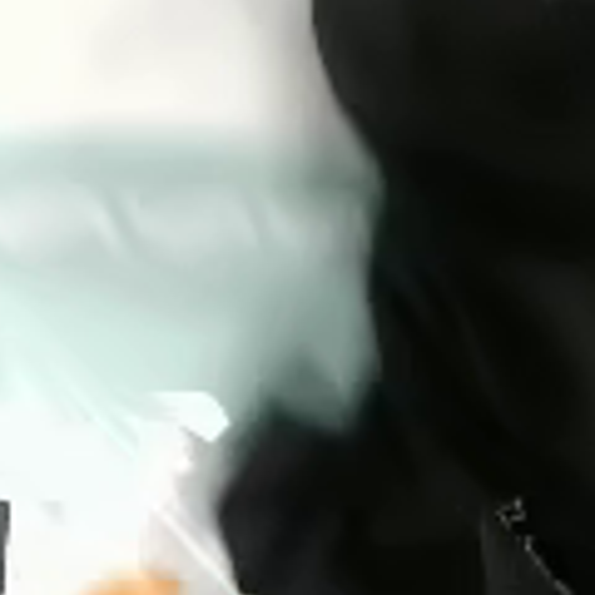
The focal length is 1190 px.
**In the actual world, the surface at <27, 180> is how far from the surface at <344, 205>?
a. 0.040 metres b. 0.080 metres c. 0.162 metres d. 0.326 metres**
b

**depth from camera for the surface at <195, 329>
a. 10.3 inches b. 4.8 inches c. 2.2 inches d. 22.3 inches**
a

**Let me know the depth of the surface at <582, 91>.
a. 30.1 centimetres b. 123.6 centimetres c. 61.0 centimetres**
a

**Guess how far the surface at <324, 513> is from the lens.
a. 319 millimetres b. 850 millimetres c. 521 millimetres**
a

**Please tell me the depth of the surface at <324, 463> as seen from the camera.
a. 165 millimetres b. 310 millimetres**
b

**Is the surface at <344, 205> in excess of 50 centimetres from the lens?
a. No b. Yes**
a

